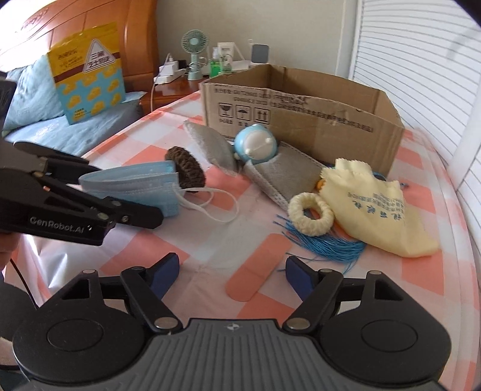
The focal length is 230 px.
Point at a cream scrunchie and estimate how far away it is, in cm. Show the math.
Position in the image: (303, 201)
Endpoints: (293, 197), (327, 232)
Size in the image = sqrt((327 - 293)^2 + (232 - 197)^2) = 49 px
True size ≈ 4.1 cm
Distance = focal length * true size / size in the image = 230 * 4.1 / 49 = 19.2 cm
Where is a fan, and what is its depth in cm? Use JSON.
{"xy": [194, 40], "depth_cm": 65.8}
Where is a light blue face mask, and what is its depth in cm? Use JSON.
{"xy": [146, 183], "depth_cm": 15.7}
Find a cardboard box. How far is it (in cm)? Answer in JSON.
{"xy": [331, 117], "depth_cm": 20.7}
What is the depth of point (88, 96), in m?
0.559
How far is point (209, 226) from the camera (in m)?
0.188
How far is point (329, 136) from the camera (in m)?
0.223
